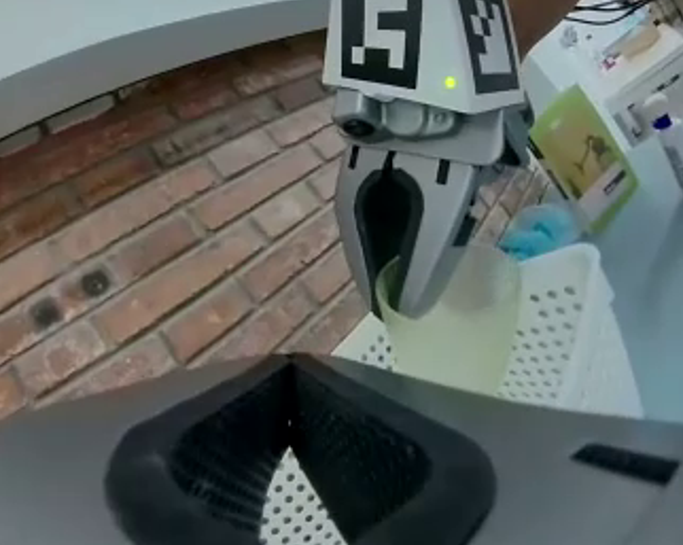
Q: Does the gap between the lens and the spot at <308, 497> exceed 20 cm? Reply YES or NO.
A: YES
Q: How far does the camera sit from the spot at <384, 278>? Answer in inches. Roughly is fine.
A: 8 in
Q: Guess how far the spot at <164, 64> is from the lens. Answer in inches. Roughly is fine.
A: 14 in
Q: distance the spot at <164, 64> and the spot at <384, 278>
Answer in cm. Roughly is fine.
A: 44 cm
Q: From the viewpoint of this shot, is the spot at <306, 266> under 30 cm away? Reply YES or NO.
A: NO
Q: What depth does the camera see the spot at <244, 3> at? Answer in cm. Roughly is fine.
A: 36 cm
